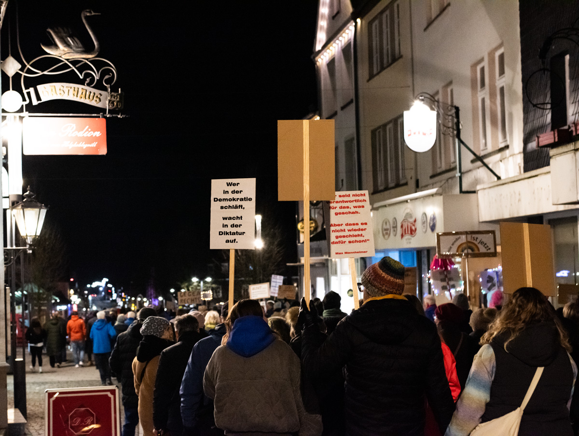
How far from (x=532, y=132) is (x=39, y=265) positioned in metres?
43.0

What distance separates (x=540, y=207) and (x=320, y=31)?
20.4m

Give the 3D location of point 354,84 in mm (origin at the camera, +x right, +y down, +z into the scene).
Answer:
(2316, -4735, 27234)

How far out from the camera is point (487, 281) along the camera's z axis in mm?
17797

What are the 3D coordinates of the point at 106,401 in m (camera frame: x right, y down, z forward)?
(-1.59, 1.60, 6.67)

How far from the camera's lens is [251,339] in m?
4.94

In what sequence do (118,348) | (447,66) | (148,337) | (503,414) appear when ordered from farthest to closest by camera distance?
(447,66) → (118,348) → (148,337) → (503,414)

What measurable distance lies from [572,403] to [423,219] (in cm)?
1363

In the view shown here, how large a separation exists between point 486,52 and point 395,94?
6.24 m

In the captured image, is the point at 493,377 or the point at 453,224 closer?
the point at 493,377

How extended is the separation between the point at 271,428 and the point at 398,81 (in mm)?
19499

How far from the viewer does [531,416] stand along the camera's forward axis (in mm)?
4562

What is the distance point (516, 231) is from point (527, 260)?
34 cm

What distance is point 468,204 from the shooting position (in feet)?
58.3

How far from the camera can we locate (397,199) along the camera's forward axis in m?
21.7

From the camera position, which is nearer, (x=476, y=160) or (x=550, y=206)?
(x=550, y=206)

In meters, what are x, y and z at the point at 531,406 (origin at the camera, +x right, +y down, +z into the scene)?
(1.43, 1.12, 4.55)

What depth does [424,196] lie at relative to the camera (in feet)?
64.5

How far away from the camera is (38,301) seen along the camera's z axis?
4816cm

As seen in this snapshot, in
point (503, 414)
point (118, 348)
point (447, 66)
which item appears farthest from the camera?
point (447, 66)

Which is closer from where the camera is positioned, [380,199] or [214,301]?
[380,199]

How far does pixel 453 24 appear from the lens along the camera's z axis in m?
19.2

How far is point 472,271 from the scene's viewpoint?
728 inches
